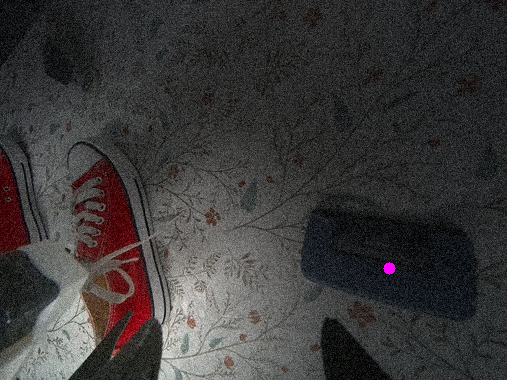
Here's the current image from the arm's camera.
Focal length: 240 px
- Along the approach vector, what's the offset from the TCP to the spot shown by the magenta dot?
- ~2.1 inches
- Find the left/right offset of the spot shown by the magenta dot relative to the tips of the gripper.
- right: 3.5 inches
